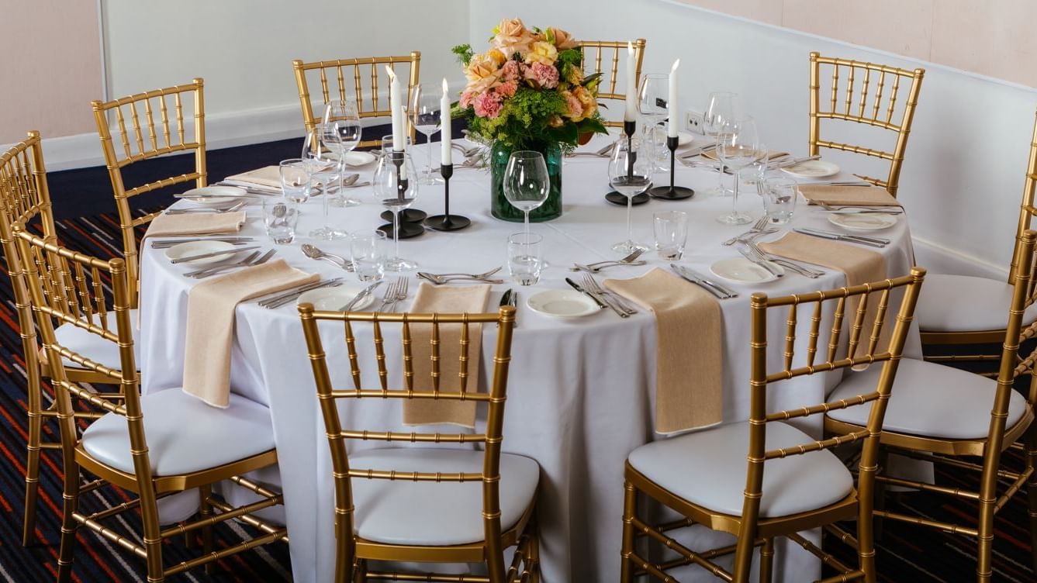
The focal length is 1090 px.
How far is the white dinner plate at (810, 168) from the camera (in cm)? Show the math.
Opposite edges: (782, 171), (840, 167)
Physical size across the view ≈ 17.3 cm
Size in pixels = sqrt((840 - 782)^2 + (171 - 167)^2) = 58 px
Depth = focal length * physical size / size in pixels = 1090 * 17.3 / 58 = 325.1 cm
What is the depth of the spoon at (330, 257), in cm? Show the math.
Opposite edges: (300, 247), (353, 269)
Physical size across the view ≈ 14.0 cm
Size in pixels = sqrt((353 - 300)^2 + (269 - 247)^2) = 57 px
Depth = focal length * physical size / size in pixels = 1090 * 14.0 / 57 = 267.7 cm
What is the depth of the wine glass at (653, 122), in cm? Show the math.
Opposite edges: (654, 73), (654, 172)
Physical size across the view ≈ 29.2 cm
Size in pixels = 172 - 73 = 99 px
Depth = focal length * physical size / size in pixels = 1090 * 29.2 / 99 = 321.5 cm
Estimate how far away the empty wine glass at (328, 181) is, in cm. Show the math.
Opposite edges: (334, 130), (327, 240)
Physical size across the view ≈ 29.9 cm
Size in pixels = sqrt((334 - 327)^2 + (240 - 130)^2) = 110 px
Depth = focal length * physical size / size in pixels = 1090 * 29.9 / 110 = 296.3 cm
